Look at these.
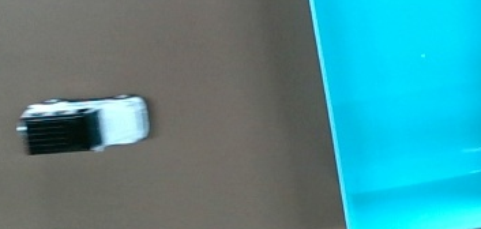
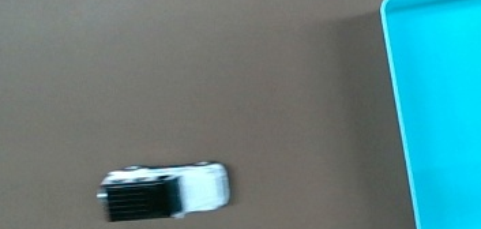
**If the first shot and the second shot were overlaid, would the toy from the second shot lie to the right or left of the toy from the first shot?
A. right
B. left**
A. right

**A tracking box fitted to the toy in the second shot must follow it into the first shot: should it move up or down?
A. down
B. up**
B. up

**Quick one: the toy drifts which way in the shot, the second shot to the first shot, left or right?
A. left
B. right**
A. left

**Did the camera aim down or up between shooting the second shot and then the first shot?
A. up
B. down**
B. down

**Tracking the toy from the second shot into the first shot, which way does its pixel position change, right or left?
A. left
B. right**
A. left

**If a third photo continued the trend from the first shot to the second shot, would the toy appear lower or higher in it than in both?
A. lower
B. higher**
A. lower

